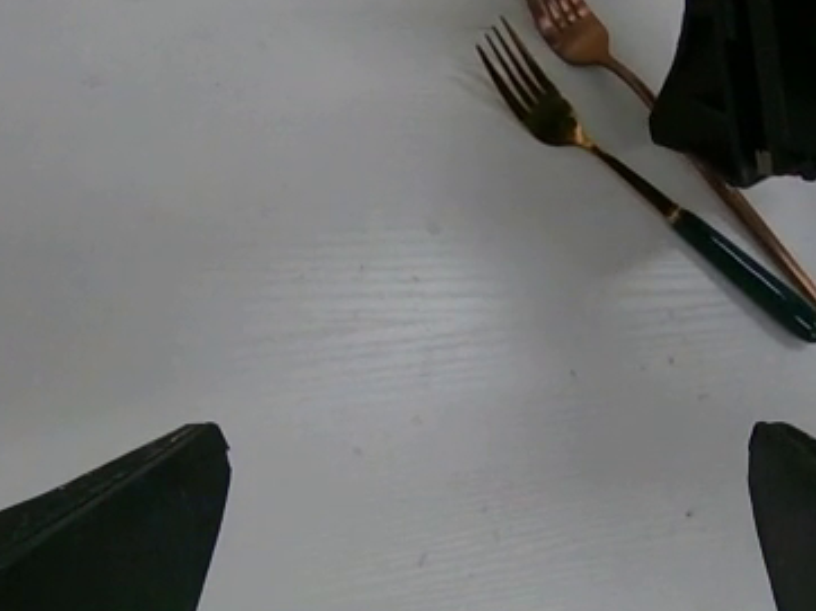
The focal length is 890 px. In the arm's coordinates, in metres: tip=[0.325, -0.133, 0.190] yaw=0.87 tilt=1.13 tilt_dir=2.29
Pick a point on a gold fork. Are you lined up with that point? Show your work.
Gold fork: at (517, 75)
Going straight down, the gripper lands at: (347, 493)
Gap right in the image ≈ 0.063 m
Gap up in the image ≈ 0.169 m
Image right, in the arm's axes = (cos(yaw), sin(yaw)) = (cos(0.87), sin(0.87)) = (0.645, 0.764)
Image up, in the arm's axes = (-sin(yaw), cos(yaw)) = (-0.764, 0.645)
Move = gap right * image right + gap up * image up = 0.063 * (0.645, 0.764) + 0.169 * (-0.764, 0.645) = (-0.088, 0.157) m
New position = tip + move = (0.325, -0.133) + (-0.088, 0.157) = (0.237, 0.024) m
Distance to move = sqrt((-0.088)^2 + 0.157^2) = 0.180 m
Lined up (within 0.02 m)? 0.180 >= 0.02, so no
